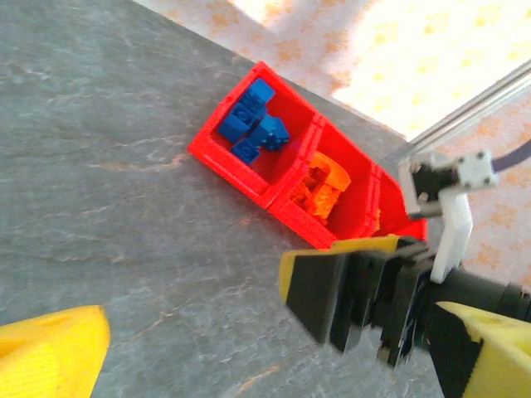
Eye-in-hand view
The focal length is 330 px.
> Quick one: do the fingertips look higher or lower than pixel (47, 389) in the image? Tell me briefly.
The fingertips are higher in the image.
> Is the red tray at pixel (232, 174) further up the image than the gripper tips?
Yes.
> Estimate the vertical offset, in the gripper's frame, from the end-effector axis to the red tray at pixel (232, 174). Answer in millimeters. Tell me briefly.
It's 71 millimetres down.
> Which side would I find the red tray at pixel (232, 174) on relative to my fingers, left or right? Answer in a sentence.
In the photo, the red tray at pixel (232, 174) is found to the left of the gripper.
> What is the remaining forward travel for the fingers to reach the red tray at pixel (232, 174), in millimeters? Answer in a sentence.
The fingertips would draw level with the red tray at pixel (232, 174) after a forward move of 296 millimetres.
